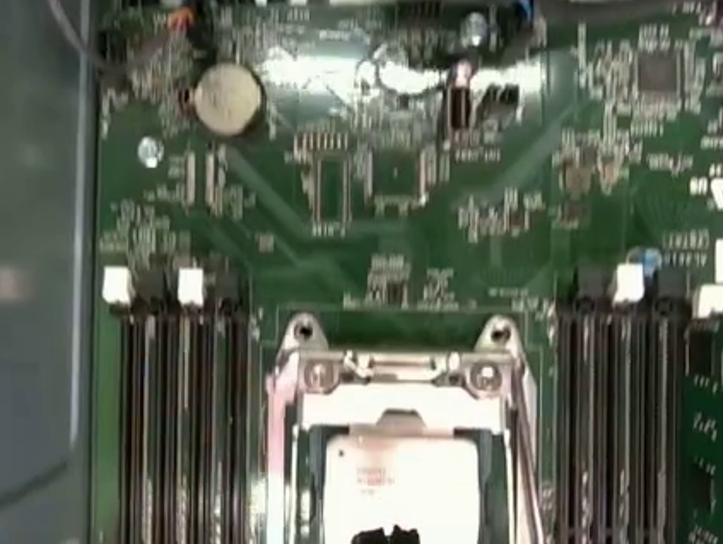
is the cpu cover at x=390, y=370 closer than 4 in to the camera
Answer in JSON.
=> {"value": false}
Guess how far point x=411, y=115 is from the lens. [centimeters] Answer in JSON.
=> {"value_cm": 19.8}
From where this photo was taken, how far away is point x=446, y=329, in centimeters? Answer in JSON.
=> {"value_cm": 19.5}
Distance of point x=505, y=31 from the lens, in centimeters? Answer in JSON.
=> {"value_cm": 19.8}
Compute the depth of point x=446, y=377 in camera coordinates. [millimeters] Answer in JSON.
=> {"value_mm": 188}
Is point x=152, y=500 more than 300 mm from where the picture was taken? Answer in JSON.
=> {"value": false}
